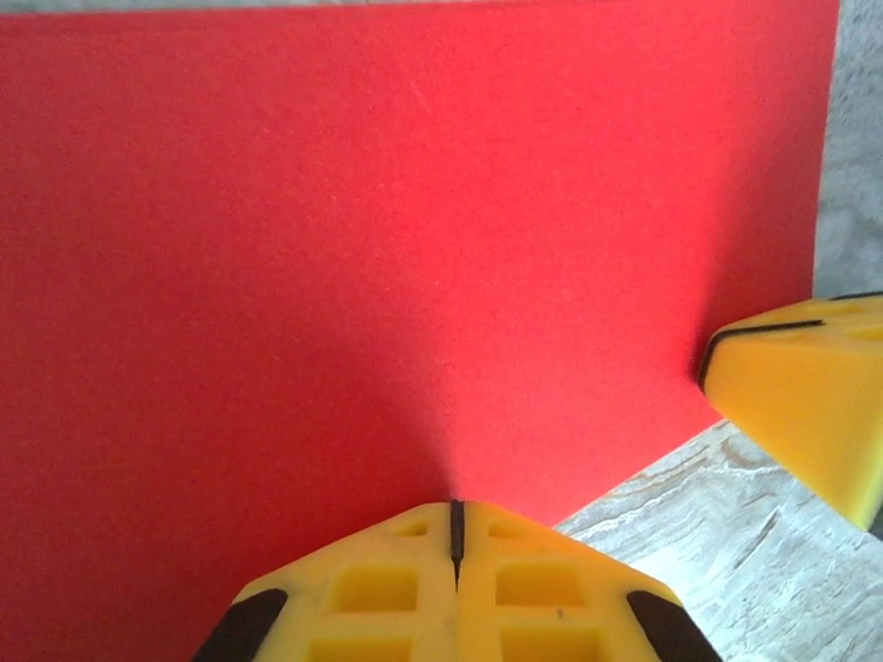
- Gripper pointing at the red paper at [414, 248] with under 3 centimetres of offset from its axis? Format: JSON
- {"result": false}
- Along the approach vector, what's the offset from the TCP to the red paper at [414, 248], in cm? Format: JSON
- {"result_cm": 0.8}
